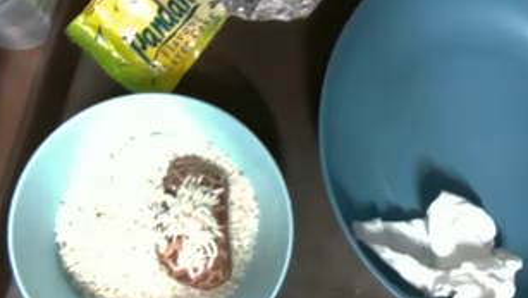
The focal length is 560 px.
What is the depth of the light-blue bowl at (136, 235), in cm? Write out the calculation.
Real size ≈ 12.0 cm
Edges: (14, 274), (284, 188)
Size in the image = √((284 − 14)² + (274 − 188)²) = 283 px
Depth = focal length × real size / size in the image = 560 × 12.0 / 283 = 23.7 cm
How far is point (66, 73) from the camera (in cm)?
28.2
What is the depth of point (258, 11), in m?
0.287
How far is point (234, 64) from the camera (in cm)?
30.1
